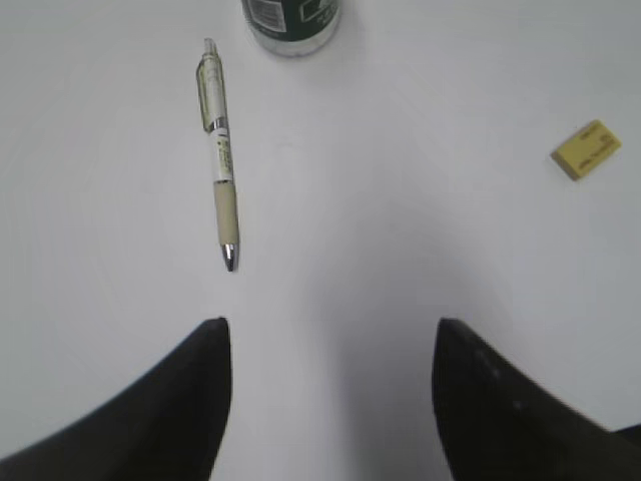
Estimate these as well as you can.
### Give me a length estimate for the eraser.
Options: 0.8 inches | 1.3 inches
1.3 inches

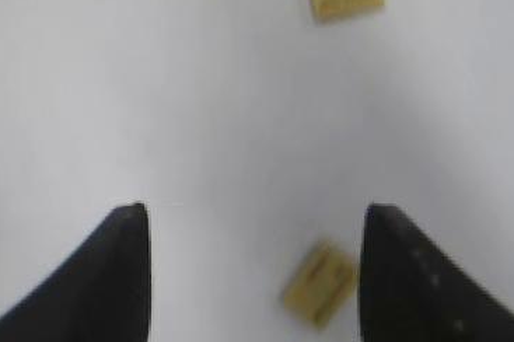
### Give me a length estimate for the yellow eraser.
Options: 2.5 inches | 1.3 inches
1.3 inches

